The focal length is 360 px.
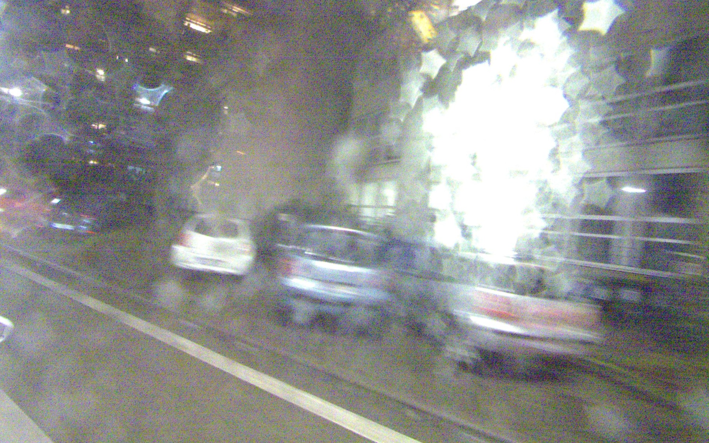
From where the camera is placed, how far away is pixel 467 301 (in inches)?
184

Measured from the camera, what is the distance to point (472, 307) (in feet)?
14.9

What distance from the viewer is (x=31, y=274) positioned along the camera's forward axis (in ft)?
22.5

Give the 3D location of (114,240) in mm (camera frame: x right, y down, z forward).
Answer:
(-5275, 196, 7952)

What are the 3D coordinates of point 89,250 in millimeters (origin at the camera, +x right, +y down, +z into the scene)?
(-5880, 412, 8052)

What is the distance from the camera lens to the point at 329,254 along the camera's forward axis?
17.0 feet

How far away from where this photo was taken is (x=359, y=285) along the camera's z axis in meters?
5.23

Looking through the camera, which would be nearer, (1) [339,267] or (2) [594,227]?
(1) [339,267]

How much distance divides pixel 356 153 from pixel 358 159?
1.41ft

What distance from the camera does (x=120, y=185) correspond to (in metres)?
42.4

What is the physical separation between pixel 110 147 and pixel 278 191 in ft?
49.0

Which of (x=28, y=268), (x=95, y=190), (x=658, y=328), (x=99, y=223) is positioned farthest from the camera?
(x=95, y=190)

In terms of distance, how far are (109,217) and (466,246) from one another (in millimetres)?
11354

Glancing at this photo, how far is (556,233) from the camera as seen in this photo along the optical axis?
505 inches

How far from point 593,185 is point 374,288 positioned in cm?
1488

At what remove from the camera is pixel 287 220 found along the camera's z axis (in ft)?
46.5

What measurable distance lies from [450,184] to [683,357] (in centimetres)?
1312

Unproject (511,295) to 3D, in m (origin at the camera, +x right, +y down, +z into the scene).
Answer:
(1.85, 0.73, 4.33)

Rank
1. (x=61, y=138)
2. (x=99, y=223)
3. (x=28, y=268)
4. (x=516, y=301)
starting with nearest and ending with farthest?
(x=516, y=301)
(x=28, y=268)
(x=99, y=223)
(x=61, y=138)

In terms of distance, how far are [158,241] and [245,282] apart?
4631 mm

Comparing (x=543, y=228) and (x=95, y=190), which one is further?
(x=95, y=190)

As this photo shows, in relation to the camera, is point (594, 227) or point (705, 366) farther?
point (594, 227)

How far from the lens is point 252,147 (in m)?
20.8
